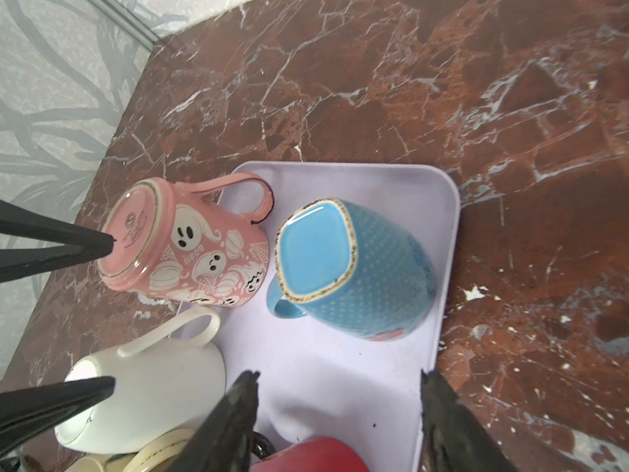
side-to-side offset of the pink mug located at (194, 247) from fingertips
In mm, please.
left: 107
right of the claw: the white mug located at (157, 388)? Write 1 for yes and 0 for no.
0
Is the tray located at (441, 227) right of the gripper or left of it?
right
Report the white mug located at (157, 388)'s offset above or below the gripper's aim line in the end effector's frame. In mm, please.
down: 135
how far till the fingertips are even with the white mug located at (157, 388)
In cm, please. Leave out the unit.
9.4
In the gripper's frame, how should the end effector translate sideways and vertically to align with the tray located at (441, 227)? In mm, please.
right: 84, then down: 30
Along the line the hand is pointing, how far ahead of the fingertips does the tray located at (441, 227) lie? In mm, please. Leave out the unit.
143
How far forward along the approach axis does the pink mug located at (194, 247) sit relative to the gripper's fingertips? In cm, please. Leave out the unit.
14.1
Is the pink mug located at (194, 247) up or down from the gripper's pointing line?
down
